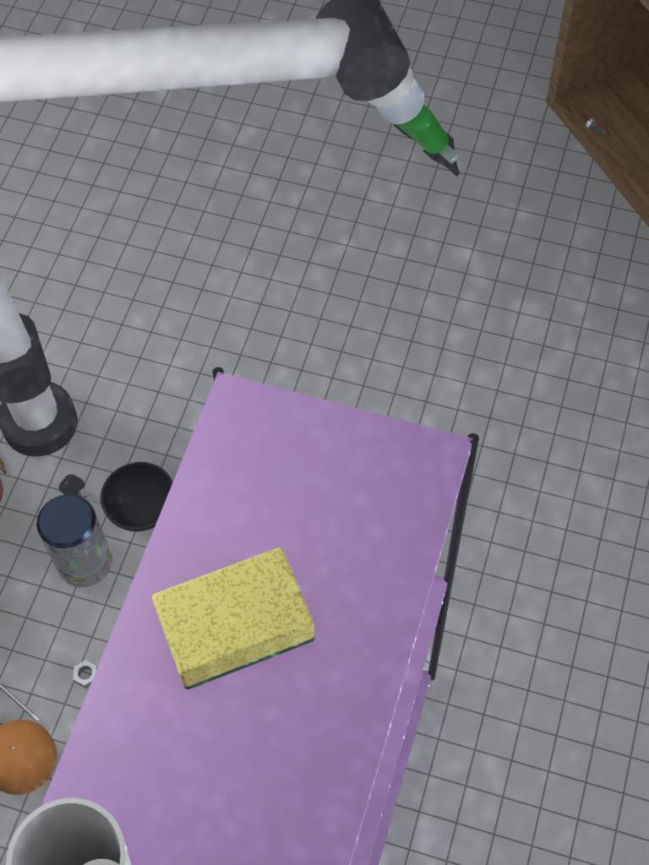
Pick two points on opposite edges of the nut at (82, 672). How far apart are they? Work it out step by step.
Real size ≈ 2.7 cm
Opposite edges: (78, 684), (87, 661)
Size in the image = √((87 − 78)² + (684 − 661)²) = 25 px
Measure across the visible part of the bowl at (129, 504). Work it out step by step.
Real size ≈ 8.6 cm
Opposite edges: (120, 527), (146, 462)
Size in the image = √((146 − 120)² + (527 − 462)²) = 70 px
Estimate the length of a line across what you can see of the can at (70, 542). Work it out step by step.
Real size ≈ 6.4 cm
Opposite edges: (48, 554), (100, 527)
Size in the image = √((100 − 48)² + (554 − 527)²) = 59 px
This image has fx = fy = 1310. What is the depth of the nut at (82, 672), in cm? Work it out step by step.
Depth = focal length × real size / size in the image = 1310 × 2.7 / 25 = 141.5 cm
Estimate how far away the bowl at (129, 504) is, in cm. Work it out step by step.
Depth = focal length × real size / size in the image = 1310 × 8.6 / 70 = 160.9 cm
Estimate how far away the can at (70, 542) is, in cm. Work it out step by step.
Depth = focal length × real size / size in the image = 1310 × 6.4 / 59 = 142.1 cm
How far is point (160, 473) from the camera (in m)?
1.58
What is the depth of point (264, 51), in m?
1.21
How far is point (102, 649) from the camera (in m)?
1.50
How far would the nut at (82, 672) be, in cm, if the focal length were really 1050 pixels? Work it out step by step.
Depth = focal length × real size / size in the image = 1050 × 2.7 / 25 = 113.4 cm
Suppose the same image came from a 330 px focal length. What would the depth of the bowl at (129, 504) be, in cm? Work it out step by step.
Depth = focal length × real size / size in the image = 330 × 8.6 / 70 = 40.5 cm
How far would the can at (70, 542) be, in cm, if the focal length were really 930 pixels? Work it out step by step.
Depth = focal length × real size / size in the image = 930 × 6.4 / 59 = 100.9 cm
